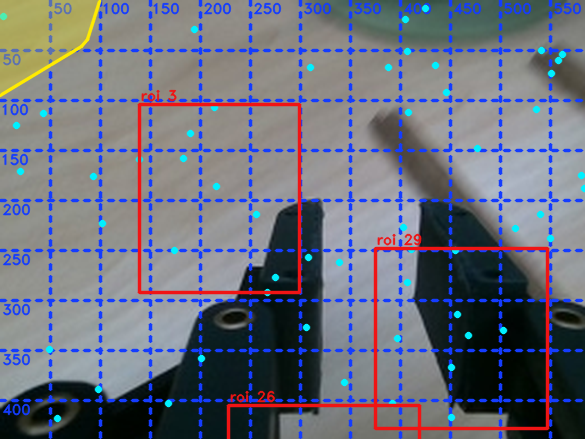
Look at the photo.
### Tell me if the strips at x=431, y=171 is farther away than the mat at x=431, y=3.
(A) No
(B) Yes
(A)

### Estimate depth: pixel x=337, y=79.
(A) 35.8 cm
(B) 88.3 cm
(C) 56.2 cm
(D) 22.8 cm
(D)

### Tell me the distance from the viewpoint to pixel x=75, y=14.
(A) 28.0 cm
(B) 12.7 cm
(A)

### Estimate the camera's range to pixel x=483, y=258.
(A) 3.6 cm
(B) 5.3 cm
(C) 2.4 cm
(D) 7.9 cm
(D)

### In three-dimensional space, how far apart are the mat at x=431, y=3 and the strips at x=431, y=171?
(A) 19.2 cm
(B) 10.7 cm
(B)

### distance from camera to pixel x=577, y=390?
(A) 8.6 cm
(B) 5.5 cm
(B)

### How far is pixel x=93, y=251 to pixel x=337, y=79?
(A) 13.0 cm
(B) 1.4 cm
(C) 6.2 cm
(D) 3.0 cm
(A)

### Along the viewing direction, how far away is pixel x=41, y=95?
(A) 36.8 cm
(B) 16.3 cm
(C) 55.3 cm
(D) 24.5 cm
(D)

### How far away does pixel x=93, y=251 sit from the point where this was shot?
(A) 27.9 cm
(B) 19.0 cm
(B)

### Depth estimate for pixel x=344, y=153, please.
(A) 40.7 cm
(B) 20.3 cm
(B)

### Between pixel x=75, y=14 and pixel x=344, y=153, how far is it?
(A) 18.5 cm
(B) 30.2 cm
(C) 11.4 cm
(A)

